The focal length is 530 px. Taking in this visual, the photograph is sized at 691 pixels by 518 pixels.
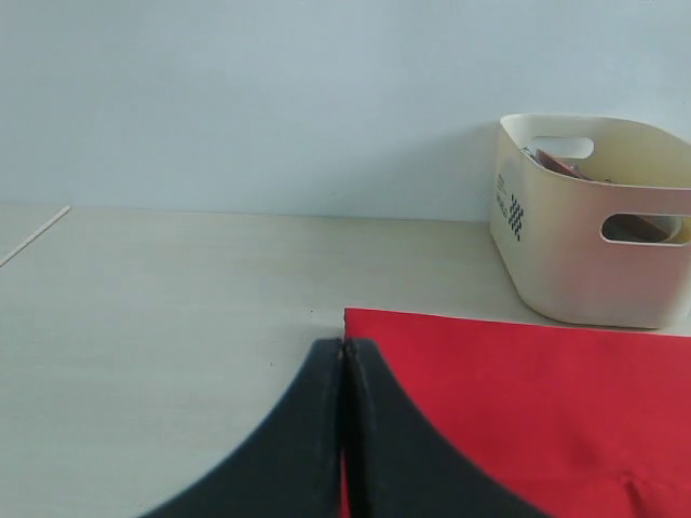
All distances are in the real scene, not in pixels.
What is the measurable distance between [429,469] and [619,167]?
26.46 inches

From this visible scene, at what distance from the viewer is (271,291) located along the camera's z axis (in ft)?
1.744

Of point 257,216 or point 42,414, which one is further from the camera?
point 257,216

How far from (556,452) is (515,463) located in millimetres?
31

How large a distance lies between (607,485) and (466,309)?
207 millimetres

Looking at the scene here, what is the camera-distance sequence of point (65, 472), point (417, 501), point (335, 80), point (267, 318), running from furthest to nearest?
point (335, 80) → point (267, 318) → point (65, 472) → point (417, 501)

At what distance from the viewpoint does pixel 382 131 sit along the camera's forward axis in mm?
637

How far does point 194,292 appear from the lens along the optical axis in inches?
20.72

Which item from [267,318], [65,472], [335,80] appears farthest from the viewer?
[335,80]

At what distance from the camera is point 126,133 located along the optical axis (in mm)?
638

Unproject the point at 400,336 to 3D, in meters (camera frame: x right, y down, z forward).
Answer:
(0.047, 0.085, 0.447)

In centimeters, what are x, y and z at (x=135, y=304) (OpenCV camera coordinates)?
(-19.8, 6.6, 50.7)

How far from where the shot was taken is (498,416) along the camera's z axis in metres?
0.374

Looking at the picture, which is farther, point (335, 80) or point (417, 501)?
point (335, 80)

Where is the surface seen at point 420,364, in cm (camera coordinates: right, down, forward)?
(6.0, 10.1, 41.6)

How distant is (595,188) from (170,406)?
371mm

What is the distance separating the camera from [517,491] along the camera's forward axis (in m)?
0.323

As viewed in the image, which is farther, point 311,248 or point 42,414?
point 311,248

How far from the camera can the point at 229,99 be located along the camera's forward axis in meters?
0.618

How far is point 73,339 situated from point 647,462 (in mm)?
444

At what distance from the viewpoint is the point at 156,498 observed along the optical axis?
328 mm

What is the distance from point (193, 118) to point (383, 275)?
292mm

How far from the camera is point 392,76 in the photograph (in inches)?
23.82
